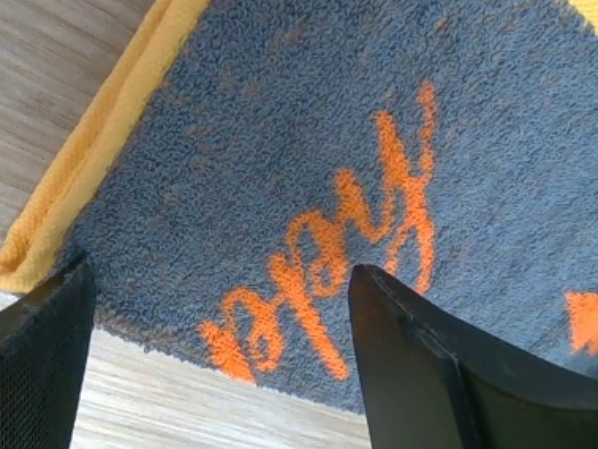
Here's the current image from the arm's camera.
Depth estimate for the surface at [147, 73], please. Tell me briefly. From the viewpoint of this photo, the surface at [147, 73] is 12.4 centimeters away.
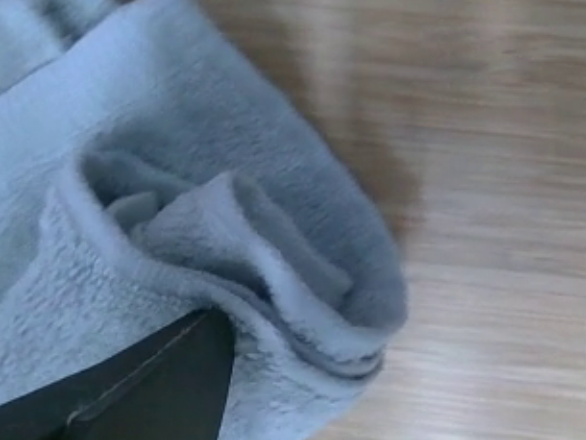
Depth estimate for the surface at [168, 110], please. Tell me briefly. From the viewpoint of this photo, the surface at [168, 110] is 16.1 centimeters away.
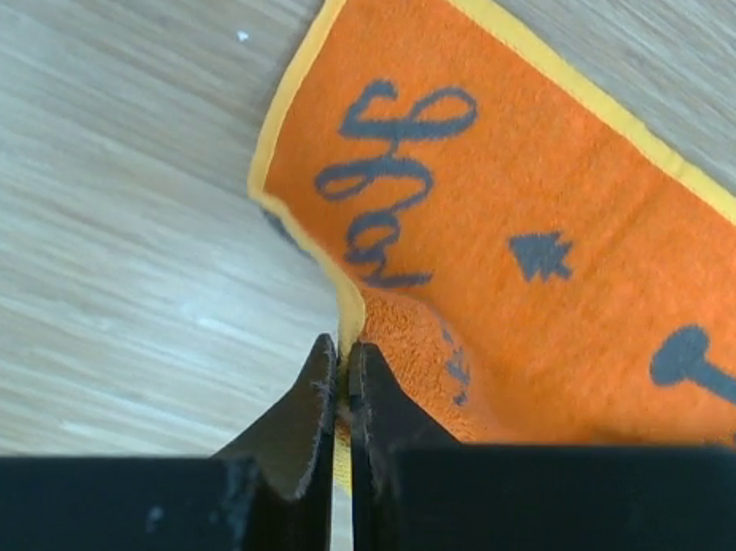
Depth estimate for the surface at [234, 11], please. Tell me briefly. From the viewpoint of this photo, the surface at [234, 11] is 22.9 centimeters away.
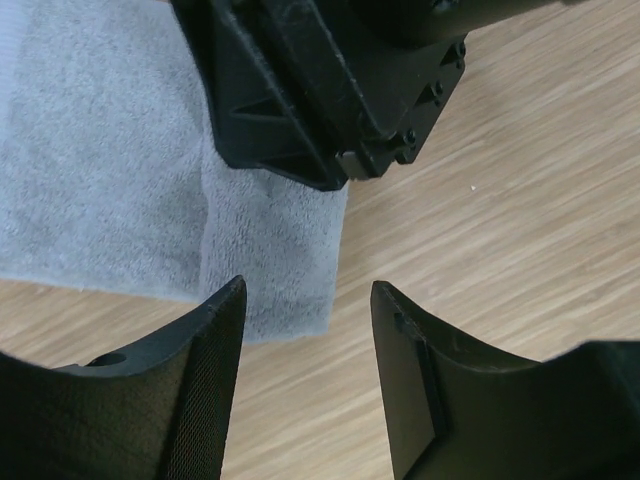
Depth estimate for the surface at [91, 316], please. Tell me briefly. From the viewpoint of this photo, the surface at [91, 316] is 20.6 centimeters away.
